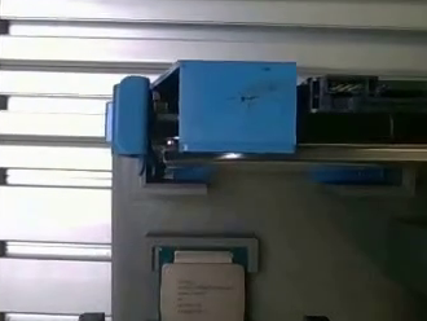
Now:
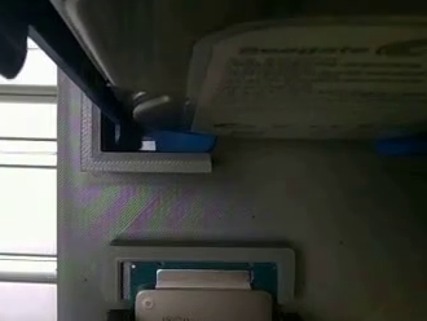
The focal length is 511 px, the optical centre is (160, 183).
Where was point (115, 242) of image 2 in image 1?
[149, 234]
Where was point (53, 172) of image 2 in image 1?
[107, 191]
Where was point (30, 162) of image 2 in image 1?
[93, 185]
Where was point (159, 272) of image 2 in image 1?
[176, 253]
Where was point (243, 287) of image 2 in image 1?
[227, 262]
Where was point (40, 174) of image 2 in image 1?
[100, 192]
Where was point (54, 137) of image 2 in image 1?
[109, 169]
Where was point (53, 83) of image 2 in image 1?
[104, 136]
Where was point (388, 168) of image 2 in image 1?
[316, 189]
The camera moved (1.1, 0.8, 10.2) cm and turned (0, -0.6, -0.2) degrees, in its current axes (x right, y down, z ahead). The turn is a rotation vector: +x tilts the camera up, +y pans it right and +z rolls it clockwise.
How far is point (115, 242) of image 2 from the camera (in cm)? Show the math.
Match in image 1: (149, 234)
Lens distortion: small
Without the rotation = (149, 234) rotated by (0, 0.6, 0.2) degrees = (154, 234)
Disparity in x = 154 - 115 = 39 px
Pixels from centre = 154 - 160 = -6 px
Depth = (focal length * move right - pixels from centre * move ahead) / disparity = (511 * 1.1 - (-6) * 10.2) / 39 = (562.1 - (-61.2)) / 39 = 623.3 / 39 = 16.0 cm
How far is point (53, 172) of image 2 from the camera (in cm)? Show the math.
Match in image 1: (107, 191)
Lens distortion: small
Without the rotation = (107, 191) rotated by (0, 0.6, 0.2) degrees = (112, 191)
Disparity in x = 112 - 53 = 59 px
Pixels from centre = 112 - 160 = -48 px
Depth = (focal length * move right - pixels from centre * move ahead) / disparity = (511 * 1.1 - (-48) * 10.2) / 59 = (562.1 - (-489.6)) / 59 = 1051.7 / 59 = 17.8 cm
